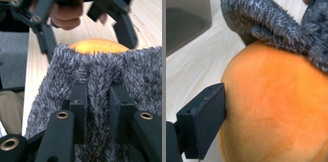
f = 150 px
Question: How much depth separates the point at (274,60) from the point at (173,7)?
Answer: 254 millimeters.

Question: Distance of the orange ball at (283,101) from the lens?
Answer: 80 millimeters.

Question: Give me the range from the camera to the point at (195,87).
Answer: 215 millimeters.

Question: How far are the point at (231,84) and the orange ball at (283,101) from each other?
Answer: 35 millimeters.

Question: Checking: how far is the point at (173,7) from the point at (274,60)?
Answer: 340 millimeters.

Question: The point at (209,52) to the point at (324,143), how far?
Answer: 226 millimeters.

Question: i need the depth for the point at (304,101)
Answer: 78 millimeters.

